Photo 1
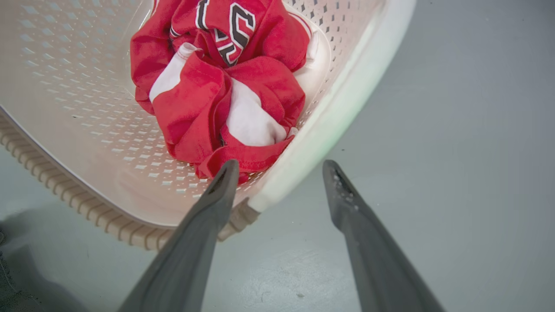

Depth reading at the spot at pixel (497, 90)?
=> It's roughly 10.6 inches from the lens.
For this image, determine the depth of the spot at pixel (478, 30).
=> 10.6 inches.
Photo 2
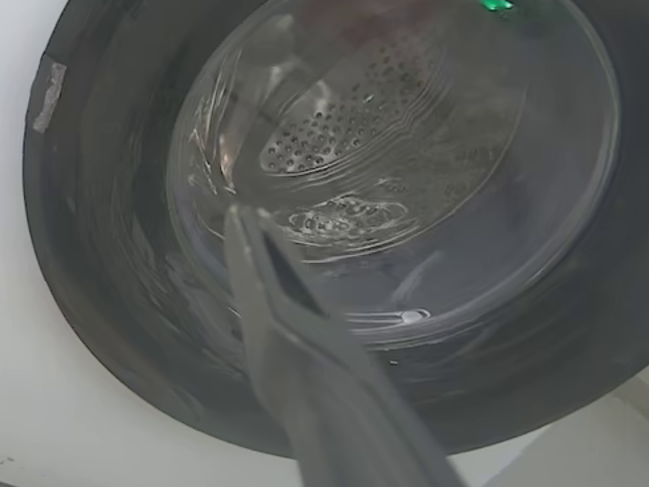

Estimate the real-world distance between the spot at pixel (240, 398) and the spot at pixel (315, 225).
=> Roughly 6.0 inches in a straight line.
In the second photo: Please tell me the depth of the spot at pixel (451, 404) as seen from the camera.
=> Depth: 23.0 inches.
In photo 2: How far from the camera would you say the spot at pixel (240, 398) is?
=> It's about 21.7 inches away.
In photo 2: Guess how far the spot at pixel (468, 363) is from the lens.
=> That's 22.8 inches.
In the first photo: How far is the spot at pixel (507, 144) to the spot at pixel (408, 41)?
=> About 7.5 inches apart.
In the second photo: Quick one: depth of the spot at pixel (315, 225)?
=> I'd say 21.9 inches.
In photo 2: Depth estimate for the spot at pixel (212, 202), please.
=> It's 20.0 inches away.
